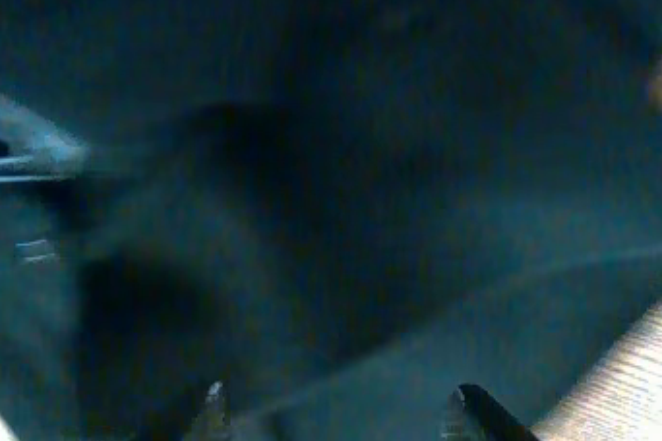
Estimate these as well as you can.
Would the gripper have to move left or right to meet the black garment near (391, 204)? right
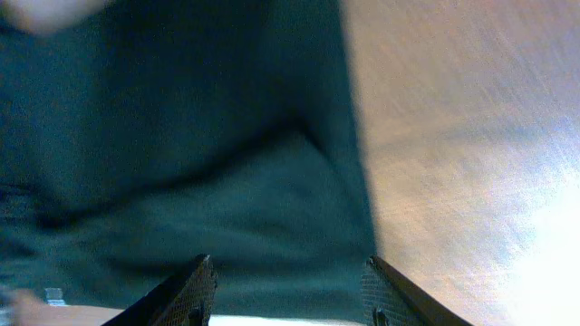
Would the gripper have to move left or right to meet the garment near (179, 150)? left
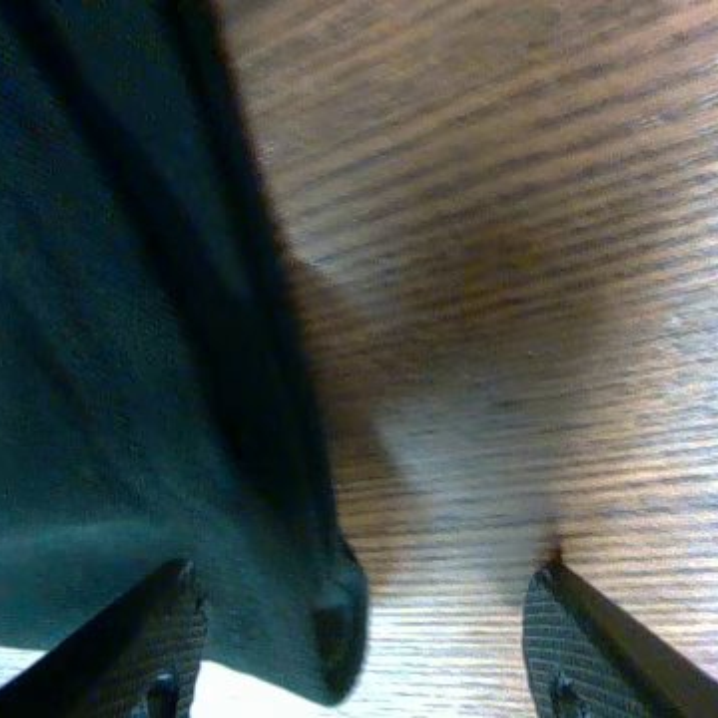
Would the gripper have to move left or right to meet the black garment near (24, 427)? left
